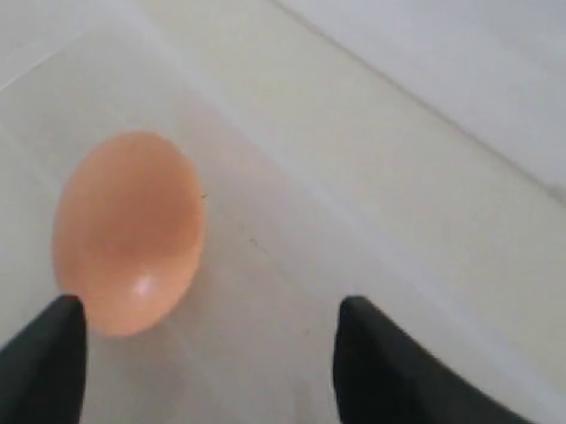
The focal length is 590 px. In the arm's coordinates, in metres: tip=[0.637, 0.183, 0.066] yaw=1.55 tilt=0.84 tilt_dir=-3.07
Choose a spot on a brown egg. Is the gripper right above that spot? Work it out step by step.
Brown egg: pixel (130, 222)
Where the gripper would land: (232, 387)
Error right in the picture ~ -0.025 m
Error up in the picture ~ 0.035 m
Picture right, in the arm's axes = (cos(yaw), sin(yaw)) = (cos(1.55), sin(1.55)) = (0.021, 1.000)
Picture up, in the arm's axes = (-sin(yaw), cos(yaw)) = (-1.000, 0.021)
Move = error right * picture right + error up * picture up = -0.025 * (0.021, 1.000) + 0.035 * (-1.000, 0.021) = (-0.036, -0.024) m
Goal = tip + move = (0.637, 0.183) + (-0.036, -0.024) = (0.601, 0.159) m
Distance to move = sqrt((-0.036)**2 + (-0.024)**2) = 0.043 m
Lined up (within 0.02 m)? 0.043 >= 0.02, so no
